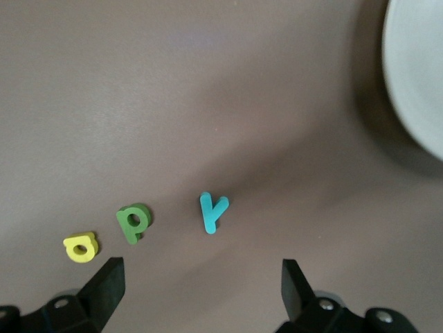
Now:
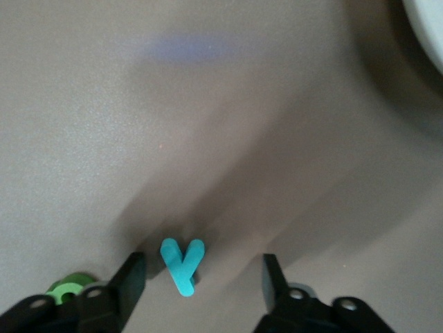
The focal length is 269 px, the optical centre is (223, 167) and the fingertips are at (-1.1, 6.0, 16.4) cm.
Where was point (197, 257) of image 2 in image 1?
[223, 207]
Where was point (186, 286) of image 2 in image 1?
[211, 226]
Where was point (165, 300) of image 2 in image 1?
[194, 234]
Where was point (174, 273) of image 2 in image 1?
[205, 216]
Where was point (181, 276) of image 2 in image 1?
[209, 218]
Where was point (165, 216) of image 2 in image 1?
[207, 177]
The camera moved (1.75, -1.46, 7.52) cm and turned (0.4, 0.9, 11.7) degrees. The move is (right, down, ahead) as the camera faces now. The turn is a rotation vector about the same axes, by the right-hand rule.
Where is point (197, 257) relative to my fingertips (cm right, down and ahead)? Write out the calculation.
Match in image 1: (223, 207)
Lens distortion: small
With the camera's turn undone = (223, 207) rotated by (-0.4, -0.9, -11.7) degrees = (227, 209)
Disparity in y = 209 - 257 = -48 px
Pixels from centre = 209 - 167 = 42 px
Depth = (focal length × move down - pixels from centre × move ahead) / disparity = (269 × (-1.46) - 42 × 7.52) / (-48) = (-392.74 - 315.84) / (-48) = -708.58 / (-48) = 14.8 cm
Right of the camera = (x - centre x) × depth / focal length = (197 - 223) × 14.8 / 269 = -1.4 cm
Down from the camera = (y - centre y) × depth / focal length = (257 - 167) × 14.8 / 269 = 5.0 cm
Offset = (right, down, depth) - fingertips = (-1.4, 5.0, 14.8) - (-1.1, 6.0, 16.4) = (-0.3, -1.0, -1.6) cm
Would closing now pinch that exact spot? maybe
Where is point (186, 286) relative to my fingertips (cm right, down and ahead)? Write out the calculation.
Match in image 1: (211, 226)
Lens distortion: small
With the camera's turn undone = (211, 226) rotated by (-0.4, -0.9, -11.7) degrees = (219, 230)
Disparity in y = 230 - 286 = -56 px
Pixels from centre = 230 - 167 = 63 px
Depth = (focal length × move down - pixels from centre × move ahead) / disparity = (269 × (-1.46) - 63 × 7.52) / (-56) = (-392.74 - 473.76) / (-56) = -866.5 / (-56) = 15.5 cm
Right of the camera = (x - centre x) × depth / focal length = (186 - 223) × 15.5 / 269 = -2.1 cm
Down from the camera = (y - centre y) × depth / focal length = (286 - 167) × 15.5 / 269 = 6.9 cm
Offset = (right, down, depth) - fingertips = (-2.1, 6.9, 15.5) - (-1.1, 6.0, 16.4) = (-1.0, 0.9, -0.9) cm
Would closing now pinch that exact spot? yes
